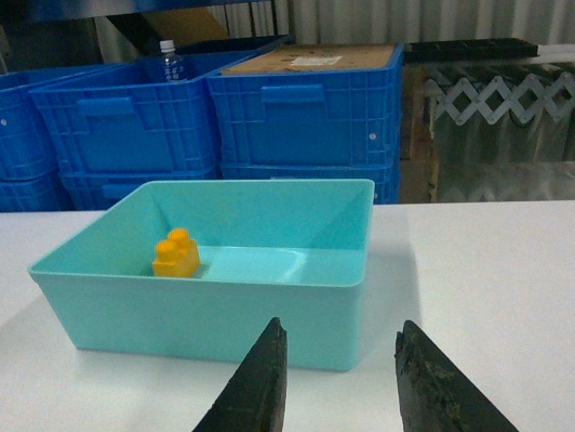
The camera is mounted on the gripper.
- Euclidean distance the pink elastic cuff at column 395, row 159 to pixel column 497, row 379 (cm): Not found.
- orange-yellow two-stud brick visible: Yes.
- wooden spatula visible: No.
